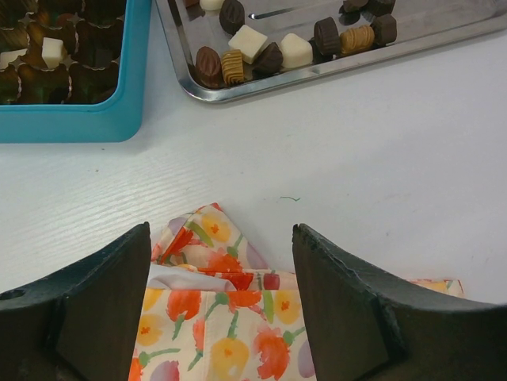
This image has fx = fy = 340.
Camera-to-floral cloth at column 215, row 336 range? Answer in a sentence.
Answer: I'd estimate 0.243 metres.
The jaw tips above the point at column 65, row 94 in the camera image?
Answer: No.
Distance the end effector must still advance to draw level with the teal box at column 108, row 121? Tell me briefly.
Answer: 0.135 metres from the fingertips.
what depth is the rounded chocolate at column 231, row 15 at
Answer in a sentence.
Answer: It's about 0.331 metres away.
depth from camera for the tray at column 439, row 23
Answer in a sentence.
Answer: That's 0.339 metres.
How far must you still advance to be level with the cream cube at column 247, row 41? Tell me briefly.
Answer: About 0.226 metres, forward only.
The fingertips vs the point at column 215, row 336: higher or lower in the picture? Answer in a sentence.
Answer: In the picture, the fingertips appear higher than the point at column 215, row 336.
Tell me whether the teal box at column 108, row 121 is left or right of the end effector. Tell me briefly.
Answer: My answer: left.
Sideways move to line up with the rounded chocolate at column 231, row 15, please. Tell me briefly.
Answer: Just about 0.009 metres to the right.
